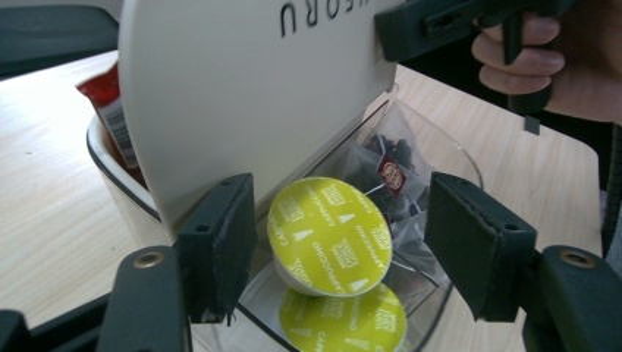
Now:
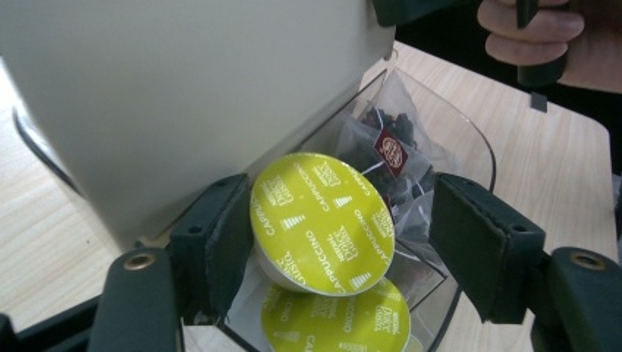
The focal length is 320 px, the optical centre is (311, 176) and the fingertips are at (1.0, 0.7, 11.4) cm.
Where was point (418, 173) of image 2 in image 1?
[416, 194]
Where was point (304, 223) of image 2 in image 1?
[312, 236]
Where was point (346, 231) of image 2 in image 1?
[348, 242]
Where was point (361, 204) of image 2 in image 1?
[362, 220]
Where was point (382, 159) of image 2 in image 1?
[383, 181]
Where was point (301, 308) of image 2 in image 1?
[313, 309]
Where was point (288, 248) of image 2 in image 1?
[298, 256]
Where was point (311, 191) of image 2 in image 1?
[319, 209]
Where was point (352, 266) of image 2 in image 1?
[352, 272]
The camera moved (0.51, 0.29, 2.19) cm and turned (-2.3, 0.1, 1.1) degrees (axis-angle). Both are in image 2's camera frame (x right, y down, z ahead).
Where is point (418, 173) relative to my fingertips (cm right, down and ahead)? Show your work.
Same point in image 1: (416, 194)
Lens distortion: small
Without the rotation = (416, 194) rotated by (2.3, -0.1, -1.1) degrees = (415, 179)
Disparity in y = 179 - 173 = 6 px, too small to triangulate
Estimated depth ≈ 16.9 cm
Right of the camera = (x - centre x) · depth / focal length = (418 - 311) · 16.9 / 320 = 5.7 cm
Down from the camera = (y - centre y) · depth / focal length = (173 - 176) · 16.9 / 320 = -0.2 cm
From the fingertips = (right, down, depth) - fingertips = (5.7, -0.2, 16.9) - (1.0, 0.7, 11.4) = (4.7, -0.9, 5.5) cm
Between the fingers? no
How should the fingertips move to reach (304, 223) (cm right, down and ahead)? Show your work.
Same point in image 1: (312, 236)
Lens distortion: small
Without the rotation = (312, 236) rotated by (2.3, -0.1, -1.1) degrees = (312, 223)
Disparity in x = 312 - 304 = 8 px, too small to triangulate
Estimated depth ≈ 10.8 cm
Right of the camera = (x - centre x) · depth / focal length = (304 - 311) · 10.8 / 320 = -0.2 cm
Down from the camera = (y - centre y) · depth / focal length = (223 - 176) · 10.8 / 320 = 1.6 cm
From the fingertips = (right, down, depth) - fingertips = (-0.2, 1.6, 10.8) - (1.0, 0.7, 11.4) = (-1.2, 0.9, -0.6) cm
Between the fingers? yes
